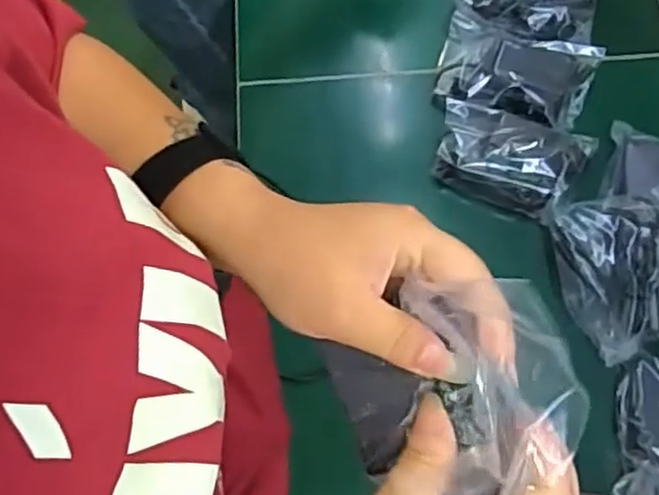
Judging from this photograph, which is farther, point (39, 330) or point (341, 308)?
point (341, 308)

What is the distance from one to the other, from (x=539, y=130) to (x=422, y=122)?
0.109 metres

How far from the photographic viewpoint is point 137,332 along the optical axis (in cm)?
23.2

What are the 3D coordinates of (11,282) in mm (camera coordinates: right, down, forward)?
(-91, 9, 200)

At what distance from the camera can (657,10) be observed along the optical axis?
61.8 cm

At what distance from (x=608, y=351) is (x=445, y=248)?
0.317 m

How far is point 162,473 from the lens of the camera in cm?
23.9

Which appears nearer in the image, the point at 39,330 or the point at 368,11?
the point at 39,330

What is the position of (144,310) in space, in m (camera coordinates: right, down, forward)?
(-0.062, 0.021, 0.237)

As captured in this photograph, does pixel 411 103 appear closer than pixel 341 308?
No

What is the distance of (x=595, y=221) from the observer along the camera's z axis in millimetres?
545

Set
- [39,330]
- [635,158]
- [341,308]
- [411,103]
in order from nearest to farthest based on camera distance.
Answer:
[39,330]
[341,308]
[635,158]
[411,103]

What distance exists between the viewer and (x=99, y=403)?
0.219 meters

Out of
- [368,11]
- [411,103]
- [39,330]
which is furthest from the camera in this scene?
[368,11]

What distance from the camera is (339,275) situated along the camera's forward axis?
0.282 meters

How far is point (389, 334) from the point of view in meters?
0.286

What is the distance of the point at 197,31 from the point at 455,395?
558 millimetres

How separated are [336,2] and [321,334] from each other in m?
0.560

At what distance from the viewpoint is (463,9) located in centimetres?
61.6

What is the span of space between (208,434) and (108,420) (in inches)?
1.84

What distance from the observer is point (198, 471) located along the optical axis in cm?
25.3

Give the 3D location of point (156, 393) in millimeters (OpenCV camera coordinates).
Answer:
(-57, 47, 233)

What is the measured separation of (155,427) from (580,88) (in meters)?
0.507
